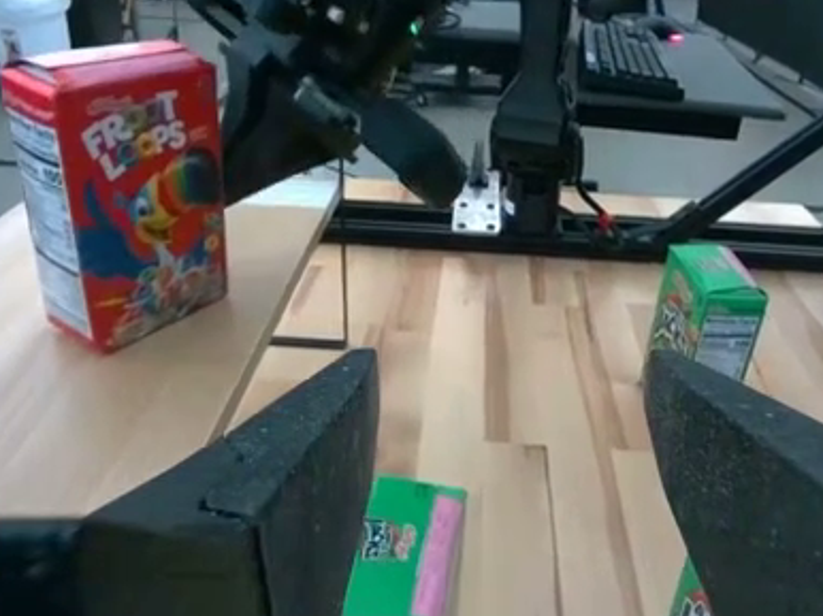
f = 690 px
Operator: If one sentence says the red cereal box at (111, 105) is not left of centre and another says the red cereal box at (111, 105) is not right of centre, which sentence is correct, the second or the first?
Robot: The second.
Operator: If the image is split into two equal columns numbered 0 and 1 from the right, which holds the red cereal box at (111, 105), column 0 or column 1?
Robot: Column 1.
